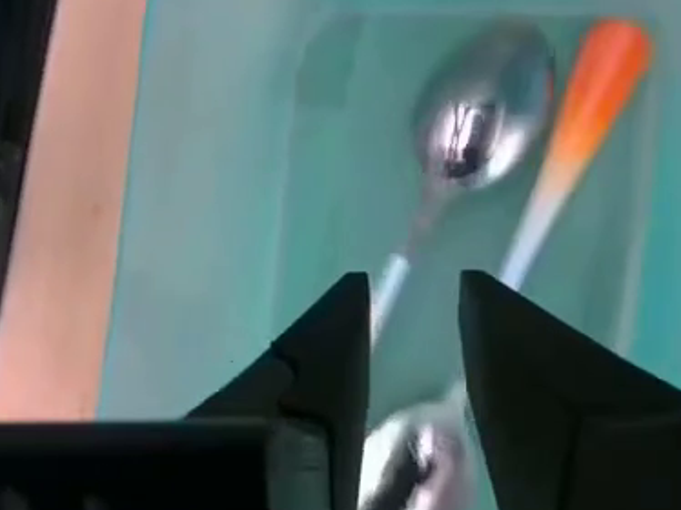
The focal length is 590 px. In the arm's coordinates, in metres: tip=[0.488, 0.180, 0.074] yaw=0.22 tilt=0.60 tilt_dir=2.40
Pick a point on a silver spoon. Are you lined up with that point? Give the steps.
Silver spoon: pixel (485, 102)
Going straight down, the gripper lands at: (483, 286)
Offset right in the picture ≈ 0.003 m
Offset up in the picture ≈ 0.054 m
Picture right, in the arm's axes = (cos(yaw), sin(yaw)) = (cos(0.22), sin(0.22)) = (0.976, 0.218)
Picture up, in the arm's axes = (-sin(yaw), cos(yaw)) = (-0.218, 0.976)
Move = offset right * picture right + offset up * picture up = 0.003 * (0.976, 0.218) + 0.054 * (-0.218, 0.976) = (-0.009, 0.053) m
Target = tip + move = (0.488, 0.180) + (-0.009, 0.053) = (0.479, 0.233) m
Length of the move = sqrt((-0.009)^2 + 0.053^2) = 0.054 m
Lined up (within 0.02 m)? 0.054 >= 0.02, so no
